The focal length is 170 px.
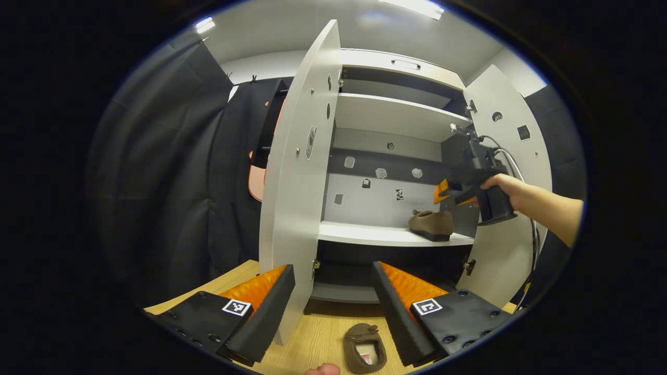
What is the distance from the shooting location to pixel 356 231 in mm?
491

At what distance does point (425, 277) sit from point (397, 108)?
67.6 cm

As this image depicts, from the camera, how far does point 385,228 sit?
59.6 cm

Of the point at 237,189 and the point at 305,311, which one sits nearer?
the point at 305,311

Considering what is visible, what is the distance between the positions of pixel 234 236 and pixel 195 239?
265 millimetres

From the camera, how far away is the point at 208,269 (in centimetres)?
68.2

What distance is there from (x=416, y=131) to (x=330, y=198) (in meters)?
0.50

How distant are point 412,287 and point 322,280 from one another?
17.08 inches

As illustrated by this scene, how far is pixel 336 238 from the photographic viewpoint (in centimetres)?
38.5

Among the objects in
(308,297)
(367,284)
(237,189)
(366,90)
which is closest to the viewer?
(308,297)

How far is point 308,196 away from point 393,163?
1.800ft

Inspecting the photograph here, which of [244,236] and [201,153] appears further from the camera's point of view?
[244,236]

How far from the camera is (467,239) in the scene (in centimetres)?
33.7

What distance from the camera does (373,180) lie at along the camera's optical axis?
26.97 inches

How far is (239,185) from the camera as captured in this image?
848 mm

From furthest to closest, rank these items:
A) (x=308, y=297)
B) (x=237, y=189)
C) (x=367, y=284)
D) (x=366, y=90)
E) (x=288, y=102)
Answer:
(x=237, y=189), (x=366, y=90), (x=367, y=284), (x=308, y=297), (x=288, y=102)

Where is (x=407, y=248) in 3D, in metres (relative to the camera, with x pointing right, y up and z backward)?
(0.315, -0.278, -0.612)

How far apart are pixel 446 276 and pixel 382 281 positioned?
0.57m

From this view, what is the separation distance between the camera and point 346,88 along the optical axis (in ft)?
2.08

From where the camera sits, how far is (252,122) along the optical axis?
2.797 feet

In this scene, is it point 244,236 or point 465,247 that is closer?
point 465,247

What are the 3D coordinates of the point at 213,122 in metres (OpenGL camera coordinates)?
(-0.683, 0.439, -0.700)

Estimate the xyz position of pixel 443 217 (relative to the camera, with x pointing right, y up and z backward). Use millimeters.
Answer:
(272, -77, -339)
